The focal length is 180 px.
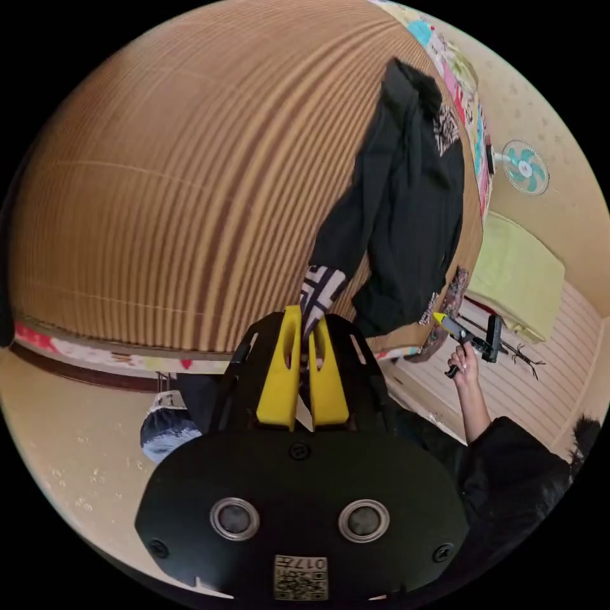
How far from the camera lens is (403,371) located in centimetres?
216.5

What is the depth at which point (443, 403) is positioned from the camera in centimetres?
172.9

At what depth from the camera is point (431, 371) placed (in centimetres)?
192.3

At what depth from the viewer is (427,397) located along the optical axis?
5.953ft
